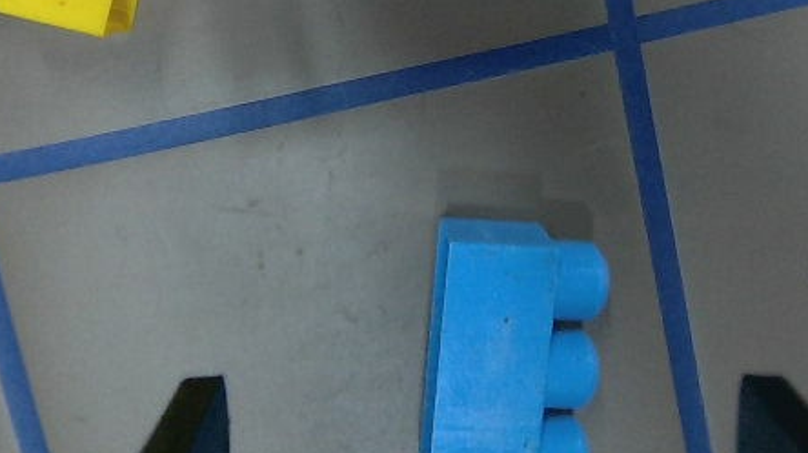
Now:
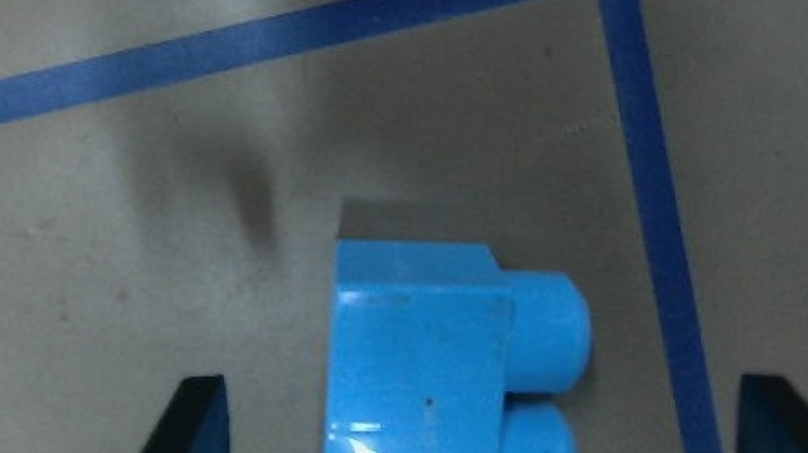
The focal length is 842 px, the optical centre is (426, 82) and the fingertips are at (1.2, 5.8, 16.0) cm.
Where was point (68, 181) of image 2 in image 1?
[268, 174]
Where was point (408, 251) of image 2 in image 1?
[490, 224]
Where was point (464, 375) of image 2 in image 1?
[528, 304]
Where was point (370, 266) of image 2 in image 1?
[468, 233]
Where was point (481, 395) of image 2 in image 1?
[539, 318]
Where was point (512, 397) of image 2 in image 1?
[557, 323]
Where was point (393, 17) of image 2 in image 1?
[482, 70]
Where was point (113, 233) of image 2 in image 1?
[295, 210]
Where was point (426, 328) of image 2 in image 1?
[504, 272]
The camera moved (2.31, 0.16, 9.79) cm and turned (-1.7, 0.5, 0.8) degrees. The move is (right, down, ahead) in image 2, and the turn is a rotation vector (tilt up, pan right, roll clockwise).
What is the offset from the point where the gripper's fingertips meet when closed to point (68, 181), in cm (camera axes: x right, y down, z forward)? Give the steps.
Match in image 1: (268, 174)
Lens distortion: small
Without the rotation = (268, 174) rotated by (1.7, -0.5, -0.8) degrees = (262, 151)
Parallax in x = 262 − 68 = 194 px
Pixels from centre = 262 − 426 = -164 px
Depth = (focal length × move right − pixels from centre × move ahead) / parallax = (842 × 2.31 − (-164) × 9.79) / 194 = (1945.02 − (-1605.56)) / 194 = 3550.58 / 194 = 18.3 cm
Right of the camera = (x − centre x) × depth / focal length = (68 − 426) × 18.3 / 842 = -7.8 cm
Down from the camera = (y − centre y) × depth / focal length = (181 − 82) × 18.3 / 842 = 2.2 cm
From the fingertips = (right, down, depth) − fingertips = (-7.8, 2.2, 18.3) − (1.2, 5.8, 16.0) = (-9.0, -3.6, 2.3) cm
Would the fingertips close on that exact spot? no
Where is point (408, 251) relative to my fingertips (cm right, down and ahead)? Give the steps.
Match in image 1: (490, 224)
Lens distortion: small
Without the rotation = (490, 224) rotated by (1.7, -0.5, -0.8) degrees = (484, 197)
Parallax in x = 484 − 408 = 76 px
Pixels from centre = 484 − 426 = 58 px
Depth = (focal length × move right − pixels from centre × move ahead) / parallax = (842 × 2.31 − 58 × 9.79) / 76 = (1945.02 − 567.82) / 76 = 1377.2 / 76 = 18.1 cm
Right of the camera = (x − centre x) × depth / focal length = (408 − 426) × 18.1 / 842 = -0.4 cm
Down from the camera = (y − centre y) × depth / focal length = (251 − 82) × 18.1 / 842 = 3.6 cm
From the fingertips = (right, down, depth) − fingertips = (-0.4, 3.6, 18.1) − (1.2, 5.8, 16.0) = (-1.6, -2.2, 2.1) cm
Would the fingertips close on that exact spot? no
